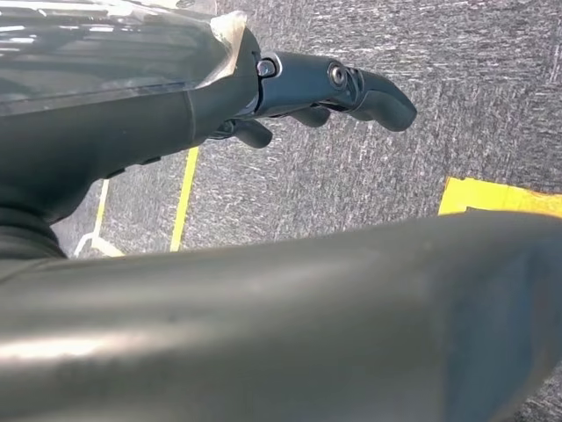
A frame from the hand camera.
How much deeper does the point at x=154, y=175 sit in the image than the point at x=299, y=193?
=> The point at x=154, y=175 is 25.7 centimeters farther back.
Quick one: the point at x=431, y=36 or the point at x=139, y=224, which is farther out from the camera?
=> It's the point at x=139, y=224.
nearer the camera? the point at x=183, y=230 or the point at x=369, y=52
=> the point at x=369, y=52
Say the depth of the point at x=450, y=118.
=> Close to 43.3 centimeters.
